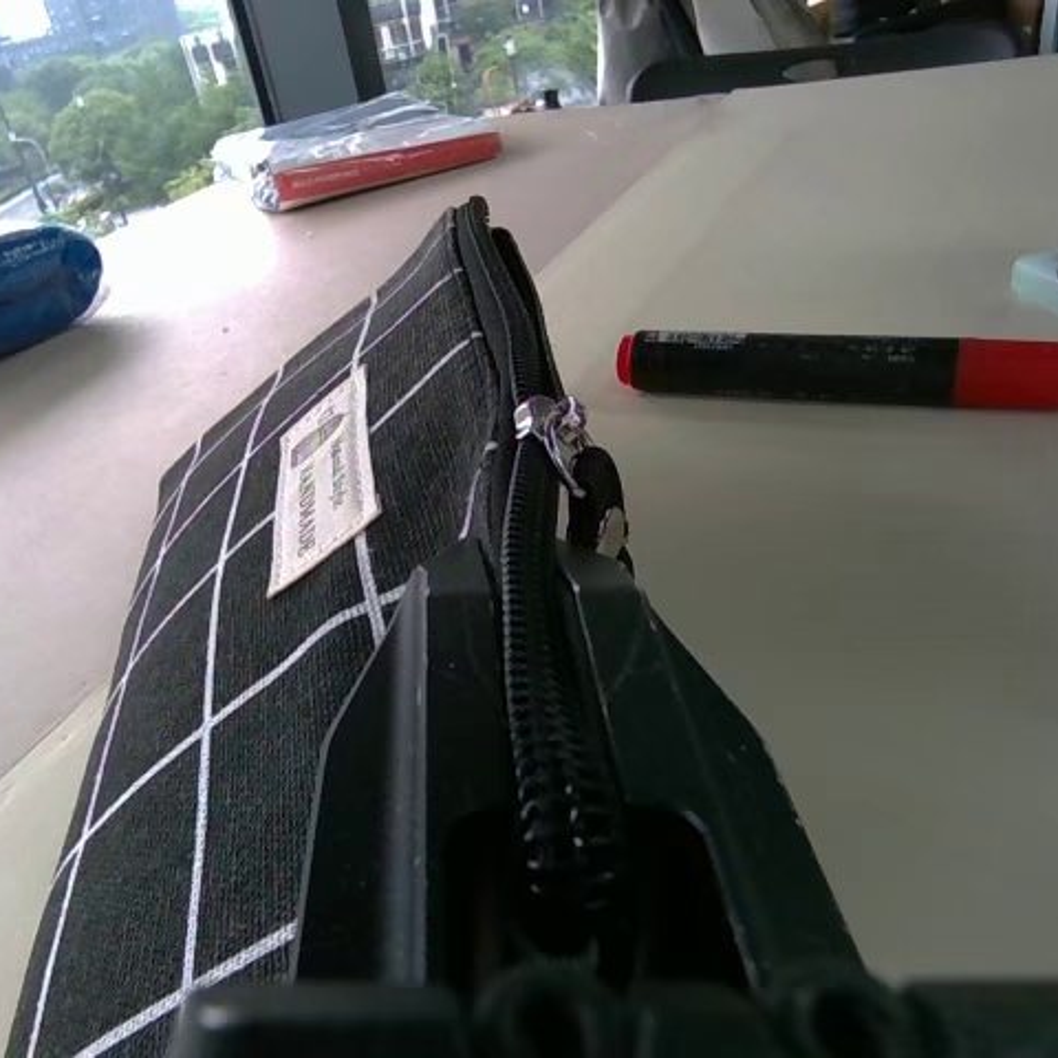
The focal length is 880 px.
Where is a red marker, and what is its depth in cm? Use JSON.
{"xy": [847, 369], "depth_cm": 24.0}
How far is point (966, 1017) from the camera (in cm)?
4.9
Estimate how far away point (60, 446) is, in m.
0.352
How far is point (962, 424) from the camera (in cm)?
23.1
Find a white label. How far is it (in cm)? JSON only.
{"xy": [329, 501], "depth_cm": 16.7}
